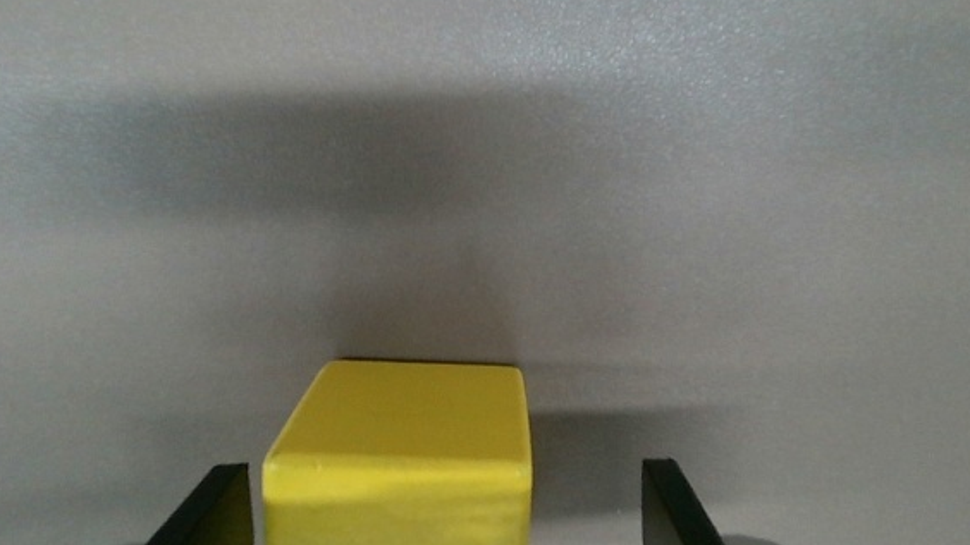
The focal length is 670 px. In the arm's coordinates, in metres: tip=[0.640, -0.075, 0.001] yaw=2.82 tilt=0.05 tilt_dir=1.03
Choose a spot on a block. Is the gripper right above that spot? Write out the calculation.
Block: pixel (398, 504)
Spot straight below the gripper: (447, 473)
Offset right in the image ≈ -0.006 m
Offset up in the image ≈ 0.017 m, after correcting for the viewing angle (in raw pixels, the point is below the landing spot)
Image right, in the arm's axes = (cos(yaw), sin(yaw)) = (cos(2.82), sin(2.82)) = (-0.949, 0.316)
Image up, in the arm's axes = (-sin(yaw), cos(yaw)) = (-0.316, -0.949)
Move = offset right * image right + offset up * image up = -0.006 * (-0.949, 0.316) + 0.017 * (-0.316, -0.949) = (0.000, -0.018) m
Goal = tip + move = (0.640, -0.075) + (0.000, -0.018) = (0.640, -0.093) m
Distance to move = sqrt(0.000^2 + (-0.018)^2) = 0.018 m
Lined up (within 0.02 m)? 0.018 < 0.02, so yes
